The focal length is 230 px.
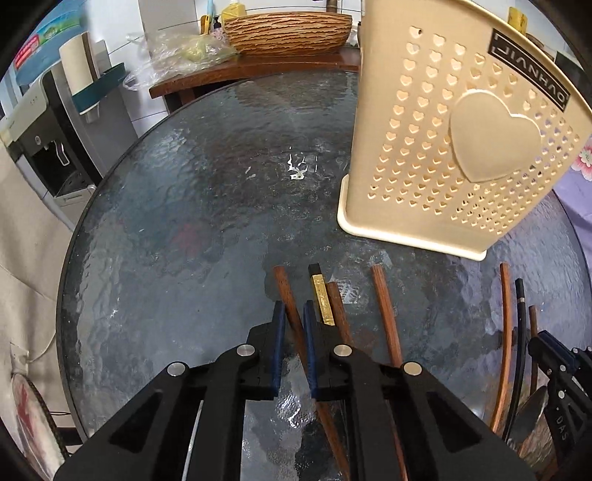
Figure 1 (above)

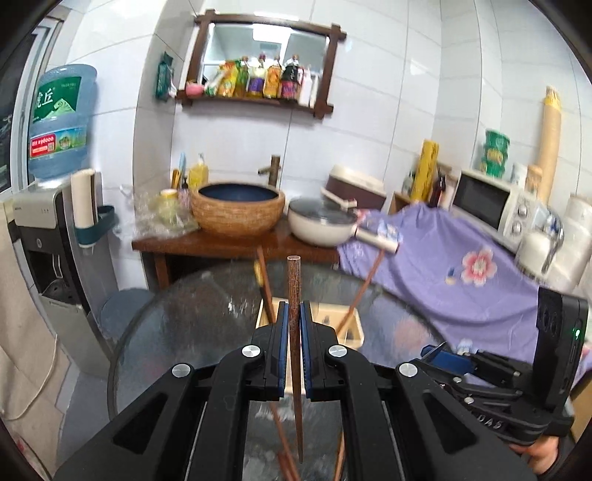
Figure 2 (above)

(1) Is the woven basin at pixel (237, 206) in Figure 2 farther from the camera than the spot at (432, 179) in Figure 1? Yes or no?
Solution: yes
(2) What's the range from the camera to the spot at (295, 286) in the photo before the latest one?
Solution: 14 cm
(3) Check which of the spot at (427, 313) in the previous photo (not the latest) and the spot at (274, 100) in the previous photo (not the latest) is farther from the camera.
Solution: the spot at (274, 100) in the previous photo (not the latest)
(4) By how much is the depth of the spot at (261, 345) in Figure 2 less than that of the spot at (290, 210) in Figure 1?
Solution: 8 cm
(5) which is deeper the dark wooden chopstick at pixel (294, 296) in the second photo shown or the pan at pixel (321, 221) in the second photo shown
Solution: the pan
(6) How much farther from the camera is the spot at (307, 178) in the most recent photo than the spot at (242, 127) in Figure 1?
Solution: 92 cm
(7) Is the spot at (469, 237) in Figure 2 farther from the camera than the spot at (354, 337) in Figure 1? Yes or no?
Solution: yes
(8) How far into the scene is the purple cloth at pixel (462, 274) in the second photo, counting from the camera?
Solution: 72 cm
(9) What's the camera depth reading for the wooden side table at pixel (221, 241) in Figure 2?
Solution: 79 cm
